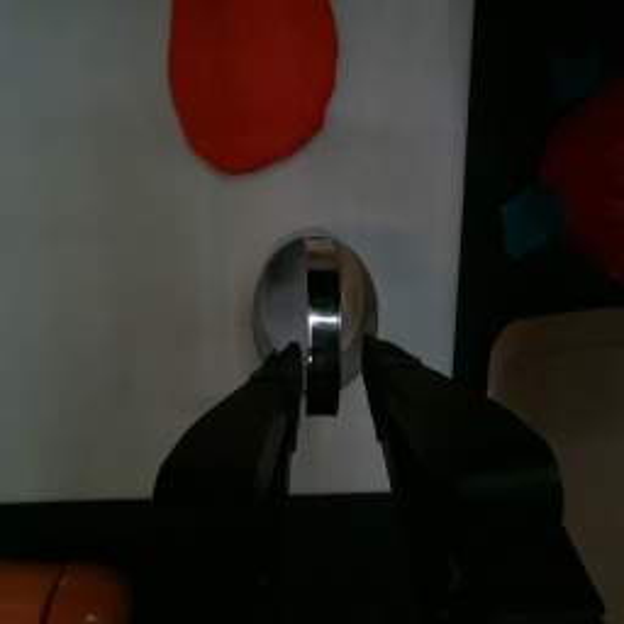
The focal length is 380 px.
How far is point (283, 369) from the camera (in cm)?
11.7
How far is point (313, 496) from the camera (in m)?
0.212
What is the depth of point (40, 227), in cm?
18.7
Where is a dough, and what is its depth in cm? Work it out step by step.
Position in the image: (254, 88)
Opposite edges: (171, 87), (332, 87)
Size in pixels = 332 - 171 = 161 px
Physical size ≈ 7.6 cm
Distance from the camera = focal length · physical size / size in pixels = 380 · 7.6 / 161 = 17.9 cm
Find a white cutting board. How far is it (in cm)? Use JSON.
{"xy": [98, 293], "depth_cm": 19.1}
